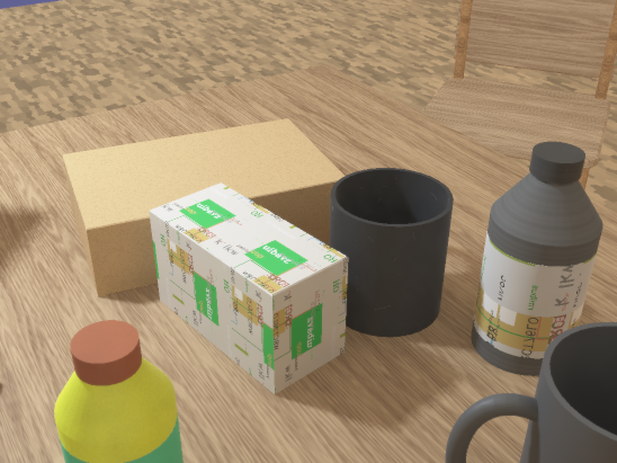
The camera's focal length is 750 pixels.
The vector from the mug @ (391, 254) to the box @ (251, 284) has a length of 10 cm.
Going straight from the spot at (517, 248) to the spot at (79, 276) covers 33 cm.
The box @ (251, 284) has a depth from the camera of 45 cm.
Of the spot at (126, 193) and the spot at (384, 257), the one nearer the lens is the spot at (384, 257).
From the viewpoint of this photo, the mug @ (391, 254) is 49 cm away.
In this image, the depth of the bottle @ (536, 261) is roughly 45 cm.
